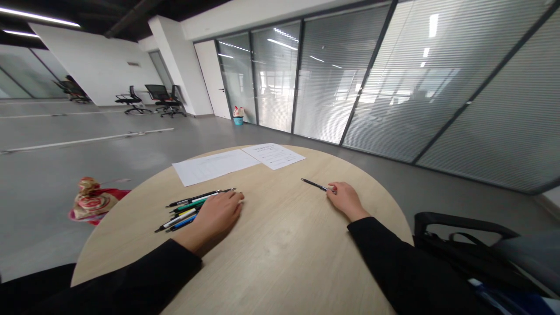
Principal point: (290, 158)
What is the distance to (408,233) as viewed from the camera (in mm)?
359

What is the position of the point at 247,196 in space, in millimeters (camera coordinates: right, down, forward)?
(-140, 166, 456)

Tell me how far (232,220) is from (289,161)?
405 millimetres

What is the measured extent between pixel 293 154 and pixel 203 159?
0.425 metres

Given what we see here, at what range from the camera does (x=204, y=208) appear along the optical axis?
326 mm

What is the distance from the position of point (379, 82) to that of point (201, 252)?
31.062 feet

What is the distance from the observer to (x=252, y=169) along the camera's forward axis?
600 millimetres

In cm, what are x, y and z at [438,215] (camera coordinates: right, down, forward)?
(61.9, 31.9, 58.2)

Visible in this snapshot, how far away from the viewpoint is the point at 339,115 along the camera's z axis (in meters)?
4.622

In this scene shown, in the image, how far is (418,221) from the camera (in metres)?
0.597

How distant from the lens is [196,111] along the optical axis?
16.186 feet

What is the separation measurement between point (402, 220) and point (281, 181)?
1.304ft

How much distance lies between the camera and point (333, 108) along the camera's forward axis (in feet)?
17.468

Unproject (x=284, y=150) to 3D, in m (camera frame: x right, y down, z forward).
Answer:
(-0.033, -0.054, 0.775)

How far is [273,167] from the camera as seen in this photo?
61.9 centimetres

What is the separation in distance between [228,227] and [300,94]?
304.3 centimetres

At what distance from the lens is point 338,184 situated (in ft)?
1.481
